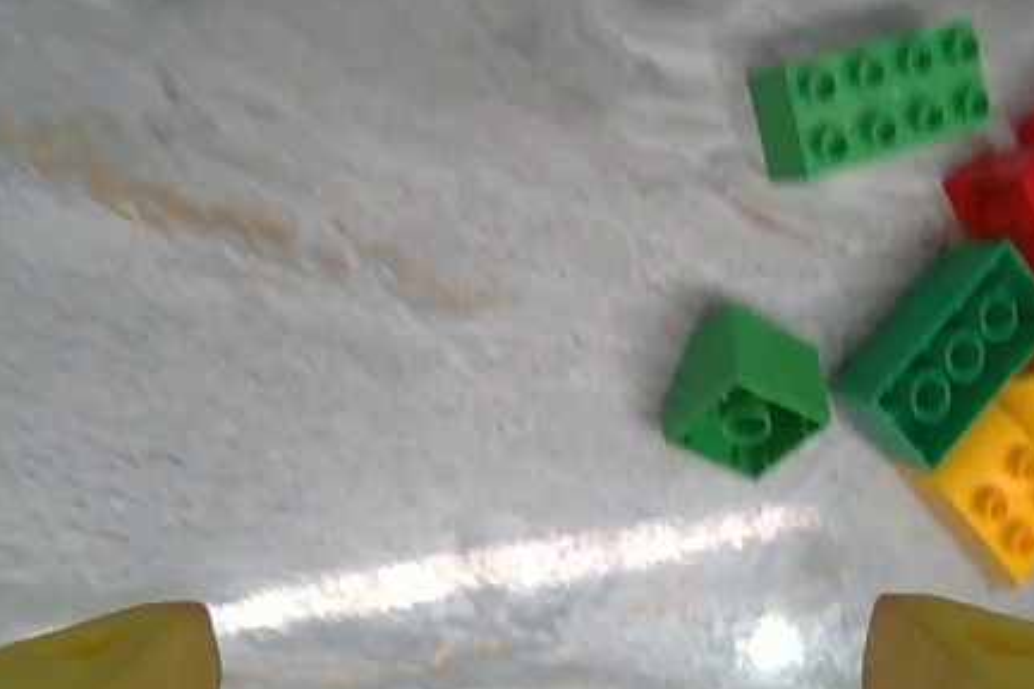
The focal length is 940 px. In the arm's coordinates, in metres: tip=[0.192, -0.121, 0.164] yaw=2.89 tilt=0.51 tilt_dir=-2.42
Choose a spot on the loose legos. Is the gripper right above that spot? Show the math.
Loose legos: at (944, 350)
Where the gripper would land: (357, 419)
Error right in the image: about 0.162 m
Error up in the image: about 0.015 m
Image right, in the arm's axes = (cos(yaw), sin(yaw)) = (cos(2.89), sin(2.89)) = (-0.969, 0.249)
Image up, in the arm's axes = (-sin(yaw), cos(yaw)) = (-0.249, -0.969)
Move = error right * image right + error up * image up = 0.162 * (-0.969, 0.249) + 0.015 * (-0.249, -0.969) = (-0.161, 0.026) m
Target = tip + move = (0.192, -0.121) + (-0.161, 0.026) = (0.031, -0.095) m
Length of the move = sqrt((-0.161)^2 + 0.026^2) = 0.163 m
Lined up (within 0.02 m)? 0.163 >= 0.02, so no
